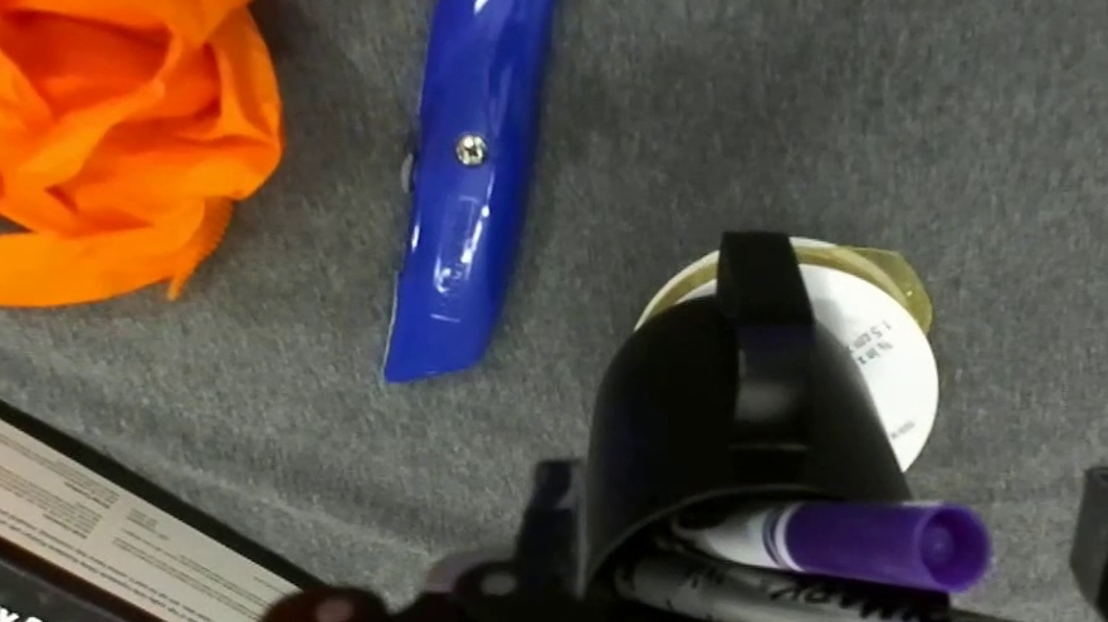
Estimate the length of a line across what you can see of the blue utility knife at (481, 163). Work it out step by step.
Physical size ≈ 3.3 cm
Opposite edges: (413, 152), (531, 171)
Size in pixels = sqrt((531 - 413)^2 + (171 - 152)^2) = 120 px
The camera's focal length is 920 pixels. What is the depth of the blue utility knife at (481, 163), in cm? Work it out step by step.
Distance from the camera = focal length * physical size / size in pixels = 920 * 3.3 / 120 = 25.3 cm
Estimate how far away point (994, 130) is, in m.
0.273
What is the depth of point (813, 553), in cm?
17.6
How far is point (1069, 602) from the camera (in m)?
0.376
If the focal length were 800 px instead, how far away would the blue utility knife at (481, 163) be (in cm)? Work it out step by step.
Distance from the camera = focal length * physical size / size in pixels = 800 * 3.3 / 120 = 22.0 cm
